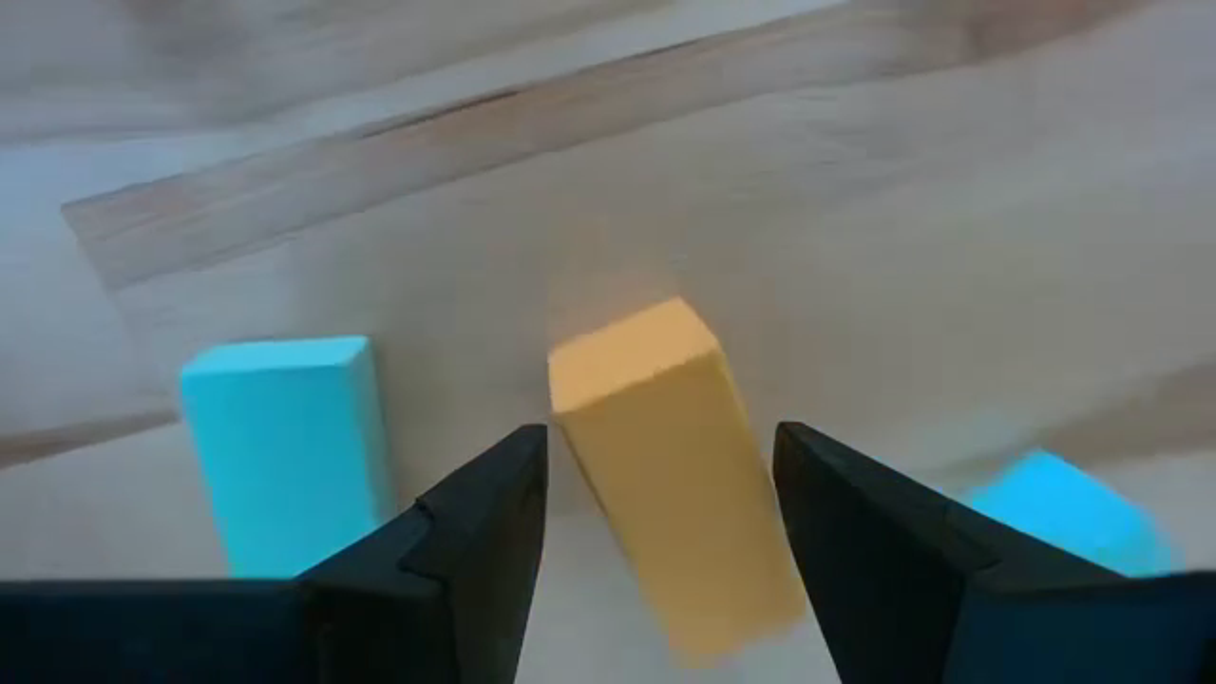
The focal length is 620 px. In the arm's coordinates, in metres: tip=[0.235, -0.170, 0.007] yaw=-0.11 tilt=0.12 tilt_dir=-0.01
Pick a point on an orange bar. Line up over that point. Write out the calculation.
Orange bar: pixel (665, 456)
Where the gripper would land: (668, 454)
Gap right in the picture ≈ -0.002 m
Gap up in the picture ≈ 0.004 m
Picture right, in the arm's axes = (cos(yaw), sin(yaw)) = (cos(-0.11), sin(-0.11)) = (0.994, -0.110)
Picture up, in the arm's axes = (-sin(yaw), cos(yaw)) = (0.110, 0.994)
Move = gap right × picture right + gap up × picture up = -0.002 × (0.994, -0.110) + 0.004 × (0.110, 0.994) = (-0.002, 0.004) m
New position = tip + move = (0.235, -0.170) + (-0.002, 0.004) = (0.233, -0.166) m
Length of the move = √((-0.002)² + 0.004²) = 0.004 m
Already lined up (within 0.02 m)? 0.004 < 0.02, so yes
